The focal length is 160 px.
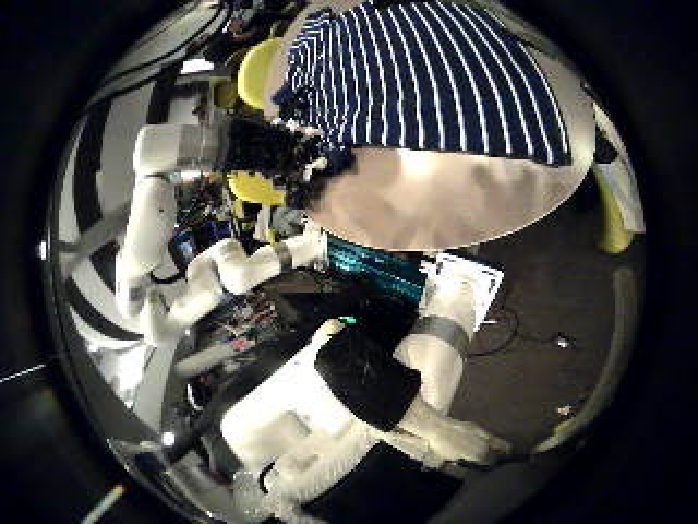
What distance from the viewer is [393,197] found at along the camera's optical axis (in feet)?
0.859

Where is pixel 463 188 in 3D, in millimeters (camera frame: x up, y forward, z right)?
(93, 180, 163)

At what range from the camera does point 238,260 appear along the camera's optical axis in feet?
1.274

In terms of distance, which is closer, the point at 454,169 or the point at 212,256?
the point at 454,169

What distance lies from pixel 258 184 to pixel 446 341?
1.229 m

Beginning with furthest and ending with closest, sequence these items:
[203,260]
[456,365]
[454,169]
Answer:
[203,260], [454,169], [456,365]

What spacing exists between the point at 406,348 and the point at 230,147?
38.1 cm

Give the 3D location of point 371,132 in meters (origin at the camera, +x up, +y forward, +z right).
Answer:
(0.207, 0.228, 0.047)

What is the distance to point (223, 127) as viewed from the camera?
0.167 metres

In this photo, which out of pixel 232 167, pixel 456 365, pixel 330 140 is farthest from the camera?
pixel 330 140

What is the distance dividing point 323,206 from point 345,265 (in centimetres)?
19.6

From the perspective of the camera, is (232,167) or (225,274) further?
(225,274)

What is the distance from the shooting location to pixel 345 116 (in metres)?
0.248

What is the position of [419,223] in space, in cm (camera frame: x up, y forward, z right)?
(5.4, 24.5, 12.3)

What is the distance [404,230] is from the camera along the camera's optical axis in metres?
0.269

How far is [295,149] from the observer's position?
293mm

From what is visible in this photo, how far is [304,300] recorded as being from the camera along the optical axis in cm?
47.3

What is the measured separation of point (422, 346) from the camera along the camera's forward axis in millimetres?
168

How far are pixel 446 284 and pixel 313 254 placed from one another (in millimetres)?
392

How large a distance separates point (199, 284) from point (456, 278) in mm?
571

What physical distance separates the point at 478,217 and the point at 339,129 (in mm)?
288

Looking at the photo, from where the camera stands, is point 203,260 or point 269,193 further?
point 269,193

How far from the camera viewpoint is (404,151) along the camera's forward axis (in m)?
0.219
